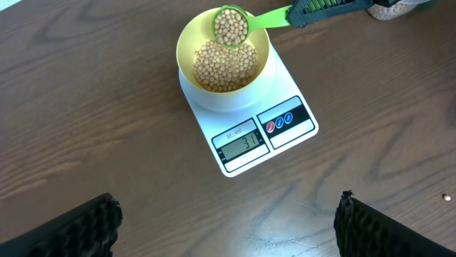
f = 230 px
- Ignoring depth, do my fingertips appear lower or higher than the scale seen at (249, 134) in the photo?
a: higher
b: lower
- b: lower
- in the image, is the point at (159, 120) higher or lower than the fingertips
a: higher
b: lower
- a: higher
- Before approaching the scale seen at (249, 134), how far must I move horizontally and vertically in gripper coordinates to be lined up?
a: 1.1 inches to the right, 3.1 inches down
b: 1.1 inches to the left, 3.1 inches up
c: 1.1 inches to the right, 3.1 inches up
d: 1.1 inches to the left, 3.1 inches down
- a: 1.1 inches to the right, 3.1 inches down
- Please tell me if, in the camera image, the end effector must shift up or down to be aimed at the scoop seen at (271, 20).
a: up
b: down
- a: up
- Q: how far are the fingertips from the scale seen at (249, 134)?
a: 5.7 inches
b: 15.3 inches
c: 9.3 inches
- c: 9.3 inches
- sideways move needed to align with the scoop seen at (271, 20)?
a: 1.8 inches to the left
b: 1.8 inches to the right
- b: 1.8 inches to the right
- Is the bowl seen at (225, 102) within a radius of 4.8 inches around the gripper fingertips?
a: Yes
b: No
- b: No
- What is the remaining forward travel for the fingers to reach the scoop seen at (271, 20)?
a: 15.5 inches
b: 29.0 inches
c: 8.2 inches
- c: 8.2 inches
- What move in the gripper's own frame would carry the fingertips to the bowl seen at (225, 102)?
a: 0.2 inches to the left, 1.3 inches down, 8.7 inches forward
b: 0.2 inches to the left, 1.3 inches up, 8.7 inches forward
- a: 0.2 inches to the left, 1.3 inches down, 8.7 inches forward
